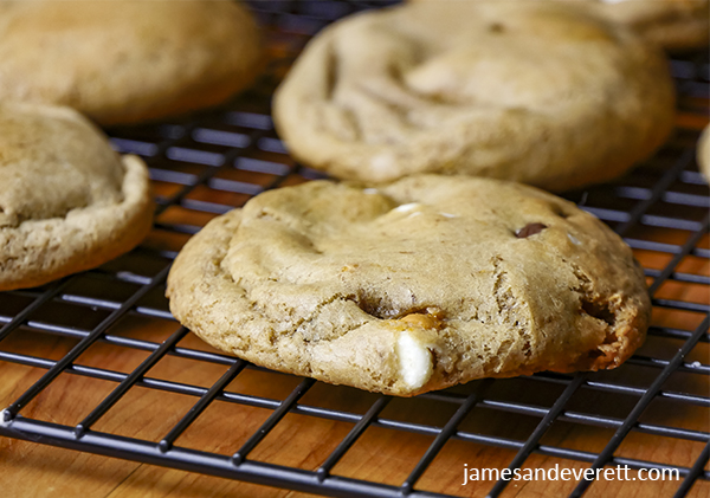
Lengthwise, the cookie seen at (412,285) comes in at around 0.08 meters.
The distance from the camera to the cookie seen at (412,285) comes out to 0.23 meters.
